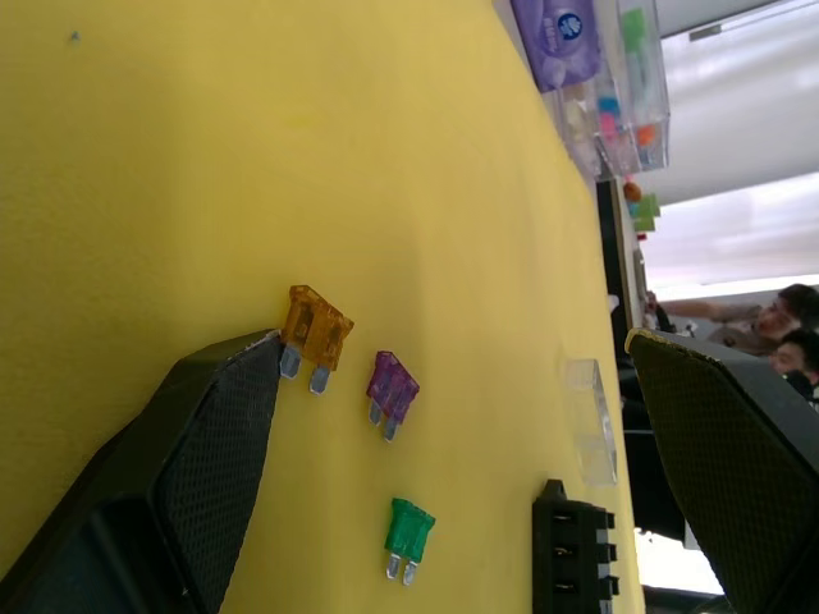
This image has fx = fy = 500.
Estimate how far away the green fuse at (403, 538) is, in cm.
12.3
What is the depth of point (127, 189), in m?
0.08
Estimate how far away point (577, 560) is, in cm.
22.2
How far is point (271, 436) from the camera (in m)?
0.10
